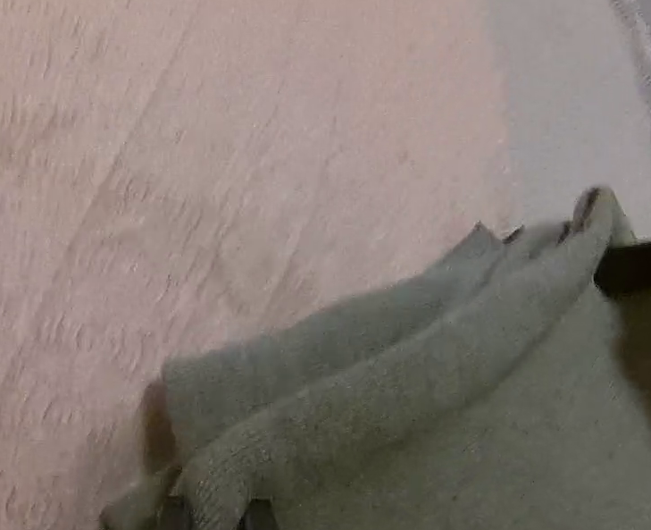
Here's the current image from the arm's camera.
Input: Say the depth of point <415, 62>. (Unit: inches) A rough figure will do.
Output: 13 in
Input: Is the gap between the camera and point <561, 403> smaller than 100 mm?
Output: No
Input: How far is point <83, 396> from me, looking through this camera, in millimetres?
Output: 165 mm
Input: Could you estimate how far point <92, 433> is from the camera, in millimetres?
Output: 162 mm
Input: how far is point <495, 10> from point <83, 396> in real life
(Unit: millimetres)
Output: 371 mm
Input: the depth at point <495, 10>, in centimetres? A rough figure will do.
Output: 42 cm
